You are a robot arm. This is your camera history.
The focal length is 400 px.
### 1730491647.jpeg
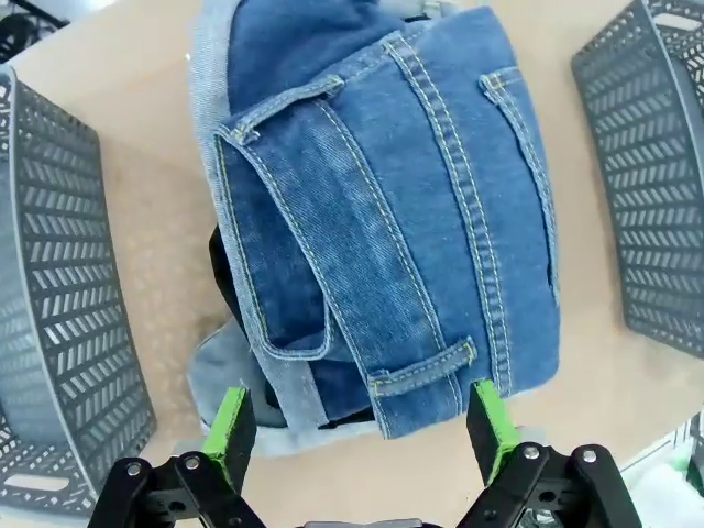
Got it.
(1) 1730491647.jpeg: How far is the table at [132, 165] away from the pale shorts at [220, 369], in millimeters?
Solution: 182 mm.
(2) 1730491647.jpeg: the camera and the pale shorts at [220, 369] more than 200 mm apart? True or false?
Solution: True.
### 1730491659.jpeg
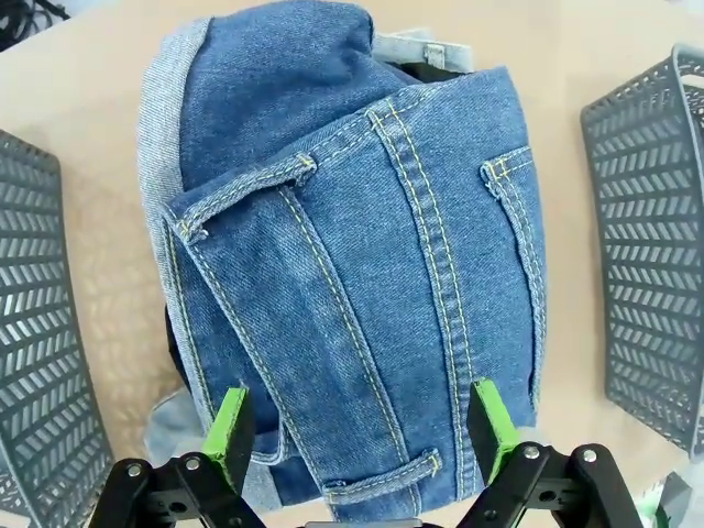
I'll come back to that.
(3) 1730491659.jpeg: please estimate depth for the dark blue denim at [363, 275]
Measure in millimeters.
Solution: 151 mm.
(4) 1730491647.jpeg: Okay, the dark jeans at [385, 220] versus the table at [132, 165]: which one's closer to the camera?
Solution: The dark jeans.
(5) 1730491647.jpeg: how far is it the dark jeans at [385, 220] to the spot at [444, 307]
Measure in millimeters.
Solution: 52 mm.
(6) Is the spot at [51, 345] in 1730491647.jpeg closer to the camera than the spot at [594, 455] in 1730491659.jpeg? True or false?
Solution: False.
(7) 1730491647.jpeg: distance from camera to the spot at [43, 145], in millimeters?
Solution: 199 mm.
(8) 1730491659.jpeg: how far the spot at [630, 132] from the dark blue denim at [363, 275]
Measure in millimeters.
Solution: 243 mm.
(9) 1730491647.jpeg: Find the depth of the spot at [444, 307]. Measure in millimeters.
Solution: 189 mm.
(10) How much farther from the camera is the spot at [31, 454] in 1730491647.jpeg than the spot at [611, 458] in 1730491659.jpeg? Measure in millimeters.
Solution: 179 mm.
